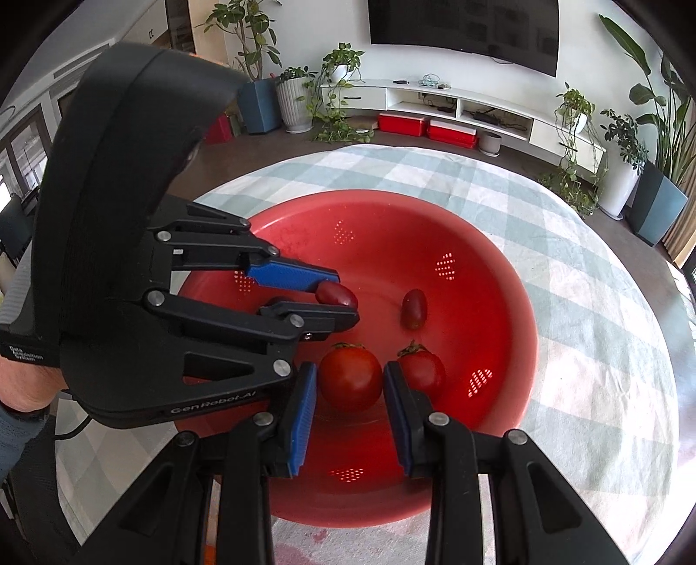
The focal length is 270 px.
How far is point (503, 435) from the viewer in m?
0.066

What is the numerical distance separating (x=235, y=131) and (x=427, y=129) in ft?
6.064

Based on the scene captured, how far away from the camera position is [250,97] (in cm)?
170.3

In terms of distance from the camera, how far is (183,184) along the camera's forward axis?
1597 mm

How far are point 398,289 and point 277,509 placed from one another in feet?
0.522

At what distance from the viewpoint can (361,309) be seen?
0.189m

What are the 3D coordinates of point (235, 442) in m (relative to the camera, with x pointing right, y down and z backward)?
(-0.033, 0.040, -0.064)

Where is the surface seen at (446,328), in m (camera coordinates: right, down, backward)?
(0.064, 0.017, -0.165)

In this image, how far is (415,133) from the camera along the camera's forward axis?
1.651 metres

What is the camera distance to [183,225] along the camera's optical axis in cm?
11.6

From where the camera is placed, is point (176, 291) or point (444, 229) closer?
point (444, 229)

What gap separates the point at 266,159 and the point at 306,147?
294 millimetres

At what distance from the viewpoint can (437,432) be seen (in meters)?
0.071

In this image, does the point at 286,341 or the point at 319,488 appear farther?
the point at 286,341

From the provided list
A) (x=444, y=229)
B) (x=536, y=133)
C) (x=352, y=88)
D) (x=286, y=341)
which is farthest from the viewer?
(x=352, y=88)

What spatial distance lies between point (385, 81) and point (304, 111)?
69.0 cm

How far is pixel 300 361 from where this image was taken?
0.167 metres

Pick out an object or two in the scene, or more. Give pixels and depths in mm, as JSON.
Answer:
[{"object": "oval tomato", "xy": [412, 308], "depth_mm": 172}, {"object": "loose tomato", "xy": [423, 368], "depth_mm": 134}, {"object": "large tomato", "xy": [350, 378], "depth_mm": 116}]
